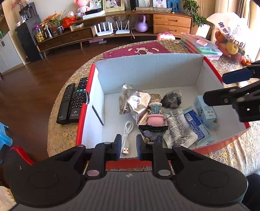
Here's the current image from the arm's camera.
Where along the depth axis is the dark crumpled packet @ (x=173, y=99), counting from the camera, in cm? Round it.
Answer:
27cm
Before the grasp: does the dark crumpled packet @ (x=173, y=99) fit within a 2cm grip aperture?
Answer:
No
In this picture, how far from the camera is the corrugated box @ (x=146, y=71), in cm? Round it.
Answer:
29cm
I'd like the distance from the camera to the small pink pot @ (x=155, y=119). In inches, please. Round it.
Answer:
10in
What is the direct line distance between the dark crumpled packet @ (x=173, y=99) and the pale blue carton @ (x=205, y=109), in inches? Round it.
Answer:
3in
